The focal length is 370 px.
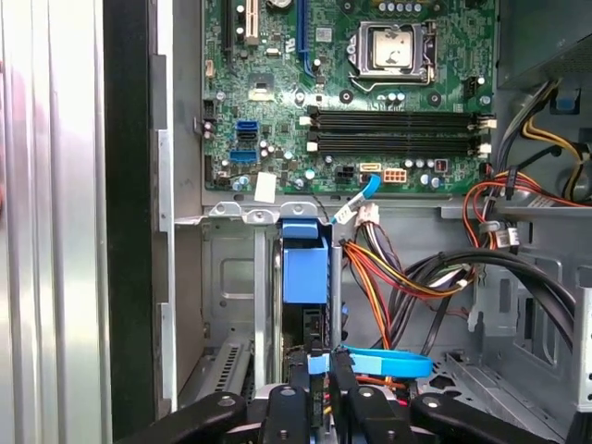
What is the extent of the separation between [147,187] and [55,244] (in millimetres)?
236

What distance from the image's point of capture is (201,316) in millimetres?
318

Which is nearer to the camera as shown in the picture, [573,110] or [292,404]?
[292,404]

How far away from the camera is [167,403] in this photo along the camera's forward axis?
0.17 metres

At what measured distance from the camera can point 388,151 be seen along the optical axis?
12.09 inches

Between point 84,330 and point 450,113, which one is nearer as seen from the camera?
point 450,113

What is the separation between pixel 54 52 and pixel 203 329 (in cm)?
27.9

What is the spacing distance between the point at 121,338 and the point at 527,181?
29.3 cm

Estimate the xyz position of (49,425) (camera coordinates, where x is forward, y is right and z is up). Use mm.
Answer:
(339, -231, -186)

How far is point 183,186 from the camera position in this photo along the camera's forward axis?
272 mm

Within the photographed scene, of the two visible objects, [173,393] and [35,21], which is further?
[35,21]

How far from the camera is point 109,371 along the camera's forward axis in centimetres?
16.0

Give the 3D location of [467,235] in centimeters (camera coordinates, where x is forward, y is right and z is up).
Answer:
(30.5, 14.4, -0.8)

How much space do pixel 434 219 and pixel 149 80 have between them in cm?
26.1

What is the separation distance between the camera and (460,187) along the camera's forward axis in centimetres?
31.6

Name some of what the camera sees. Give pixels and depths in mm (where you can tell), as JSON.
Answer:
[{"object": "blue ribbon cable", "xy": [388, 363]}, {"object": "disk", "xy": [305, 272], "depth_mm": 176}]

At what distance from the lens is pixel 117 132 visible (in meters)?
0.15

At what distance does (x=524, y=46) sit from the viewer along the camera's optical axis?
11.30 inches
